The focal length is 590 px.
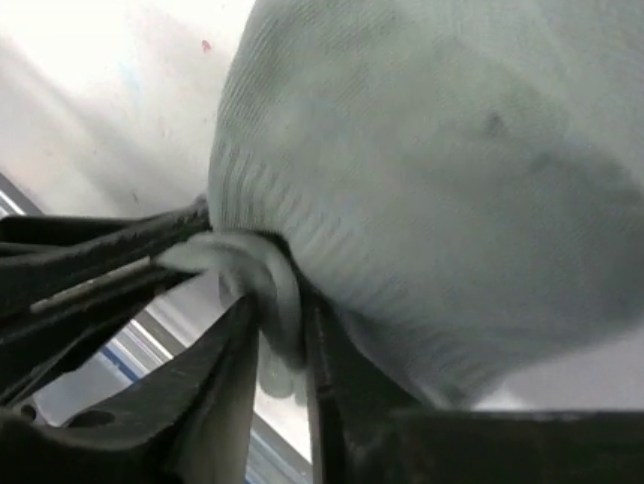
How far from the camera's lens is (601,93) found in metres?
0.077

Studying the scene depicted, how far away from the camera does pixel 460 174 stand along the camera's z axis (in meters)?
0.101

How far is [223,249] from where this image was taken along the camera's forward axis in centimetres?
14.1

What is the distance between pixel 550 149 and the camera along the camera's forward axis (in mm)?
88

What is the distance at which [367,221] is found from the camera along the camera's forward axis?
0.389ft

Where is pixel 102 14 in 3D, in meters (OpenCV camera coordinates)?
(-0.056, -0.058, 0.146)

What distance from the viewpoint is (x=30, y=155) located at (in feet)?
0.767

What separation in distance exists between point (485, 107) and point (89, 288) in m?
0.094

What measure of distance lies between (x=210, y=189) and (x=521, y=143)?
70 mm

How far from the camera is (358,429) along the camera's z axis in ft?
0.234

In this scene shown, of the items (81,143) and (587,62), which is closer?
(587,62)

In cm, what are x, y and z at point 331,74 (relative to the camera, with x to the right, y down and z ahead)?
(0.2, -2.9, 10.2)

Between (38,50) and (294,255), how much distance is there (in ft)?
0.364

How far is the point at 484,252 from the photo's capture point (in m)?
0.107

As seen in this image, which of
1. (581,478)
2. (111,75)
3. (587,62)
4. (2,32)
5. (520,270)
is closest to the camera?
(581,478)

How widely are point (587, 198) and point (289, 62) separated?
0.054 m

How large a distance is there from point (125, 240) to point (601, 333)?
10.1 cm

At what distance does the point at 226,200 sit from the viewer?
133mm

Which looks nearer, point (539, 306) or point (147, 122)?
point (539, 306)

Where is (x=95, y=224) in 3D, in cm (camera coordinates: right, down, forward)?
(-6.4, -0.5, 16.3)

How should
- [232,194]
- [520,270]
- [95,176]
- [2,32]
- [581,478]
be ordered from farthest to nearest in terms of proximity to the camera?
[95,176], [2,32], [232,194], [520,270], [581,478]

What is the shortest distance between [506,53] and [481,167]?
0.81 inches

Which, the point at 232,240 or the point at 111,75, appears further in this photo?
the point at 111,75
